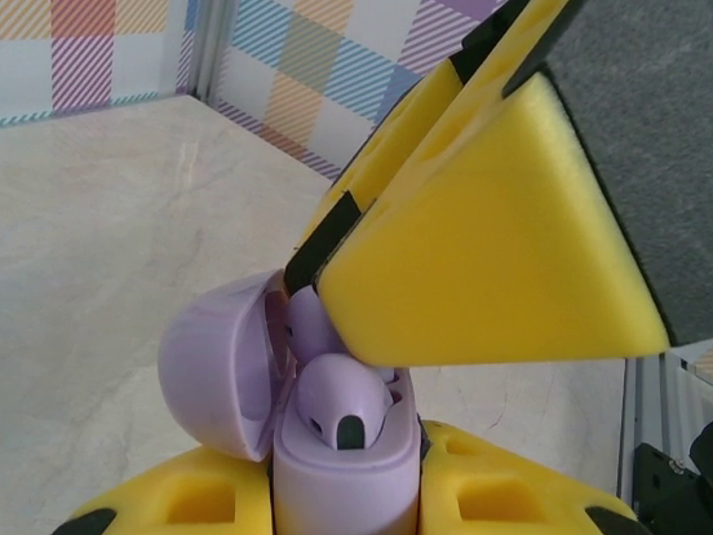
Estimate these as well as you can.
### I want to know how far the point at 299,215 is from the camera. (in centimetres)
61.0

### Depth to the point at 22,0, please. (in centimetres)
52.0

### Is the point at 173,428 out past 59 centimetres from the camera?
nope

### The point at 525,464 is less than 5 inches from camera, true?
yep

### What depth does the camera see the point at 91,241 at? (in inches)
17.8

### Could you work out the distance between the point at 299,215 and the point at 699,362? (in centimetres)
54.4

